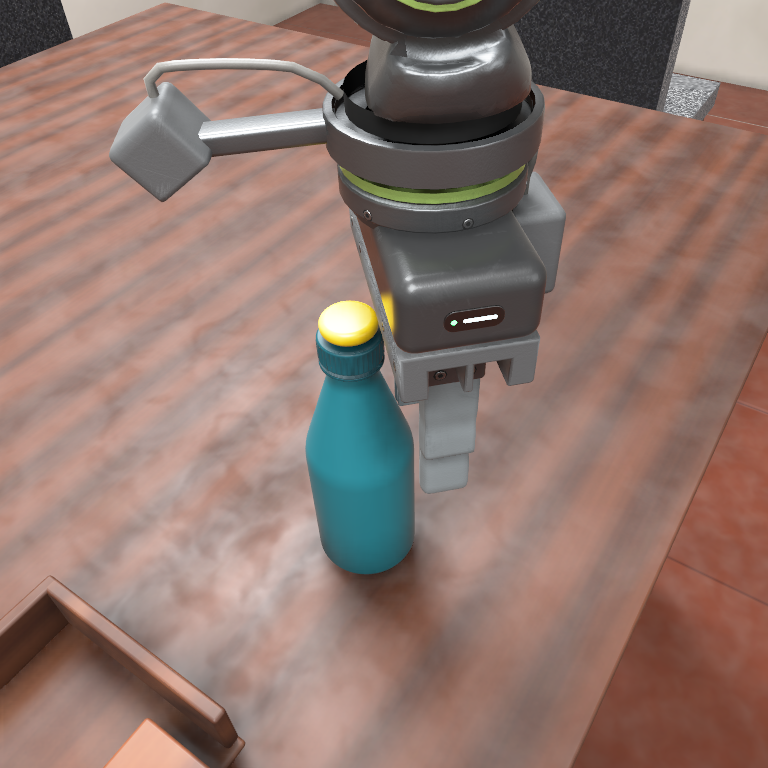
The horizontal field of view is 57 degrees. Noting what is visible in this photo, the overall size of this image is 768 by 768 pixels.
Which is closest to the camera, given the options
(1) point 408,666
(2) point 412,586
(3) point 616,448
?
(1) point 408,666

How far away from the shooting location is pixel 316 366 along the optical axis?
53.0 cm

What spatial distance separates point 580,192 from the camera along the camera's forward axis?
69.1 centimetres

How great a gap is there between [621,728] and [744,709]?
0.194m

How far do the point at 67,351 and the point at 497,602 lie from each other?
376mm

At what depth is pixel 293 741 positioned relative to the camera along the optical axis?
0.344m

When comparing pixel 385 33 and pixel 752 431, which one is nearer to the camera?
pixel 385 33

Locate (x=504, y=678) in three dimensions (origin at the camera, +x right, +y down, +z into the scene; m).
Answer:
(0.061, 0.150, 0.362)

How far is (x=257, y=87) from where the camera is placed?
2.929ft

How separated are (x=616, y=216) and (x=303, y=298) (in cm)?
30.3

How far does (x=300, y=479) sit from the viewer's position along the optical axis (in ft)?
1.495

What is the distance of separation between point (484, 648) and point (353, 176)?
0.856ft

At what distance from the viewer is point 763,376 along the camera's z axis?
5.181 ft

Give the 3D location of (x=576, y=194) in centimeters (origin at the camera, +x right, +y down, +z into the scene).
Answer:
(18.6, -18.4, 68.8)

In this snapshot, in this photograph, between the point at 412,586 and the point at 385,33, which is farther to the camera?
the point at 412,586

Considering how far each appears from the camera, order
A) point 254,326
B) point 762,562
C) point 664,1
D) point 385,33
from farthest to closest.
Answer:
point 762,562 > point 664,1 > point 254,326 > point 385,33

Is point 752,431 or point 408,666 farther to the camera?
point 752,431

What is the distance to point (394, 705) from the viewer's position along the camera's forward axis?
0.354 m

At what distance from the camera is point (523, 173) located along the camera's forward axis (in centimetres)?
22.9

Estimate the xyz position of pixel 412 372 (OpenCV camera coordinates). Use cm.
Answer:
(0.9, -0.4, 22.8)

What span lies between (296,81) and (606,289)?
1.741 ft

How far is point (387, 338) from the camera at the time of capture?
246mm

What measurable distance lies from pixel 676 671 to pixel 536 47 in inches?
40.62
